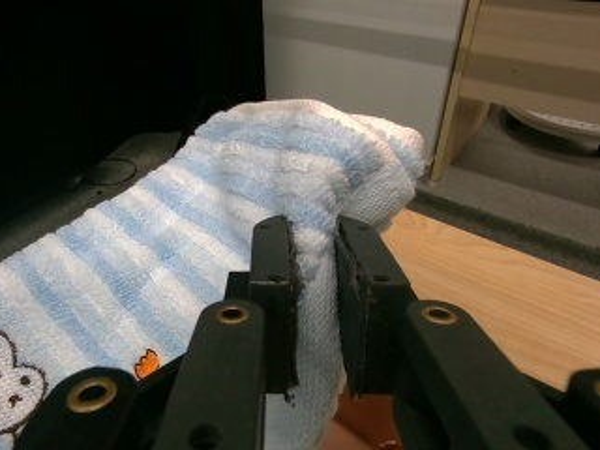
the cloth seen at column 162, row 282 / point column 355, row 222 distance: 6.1 centimetres.
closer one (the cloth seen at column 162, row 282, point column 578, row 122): The cloth seen at column 162, row 282.
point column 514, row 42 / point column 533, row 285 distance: 99.1 centimetres.
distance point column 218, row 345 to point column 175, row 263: 7.3 centimetres.
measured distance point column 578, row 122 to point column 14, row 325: 181.6 centimetres.
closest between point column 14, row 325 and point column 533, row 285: Point column 14, row 325.
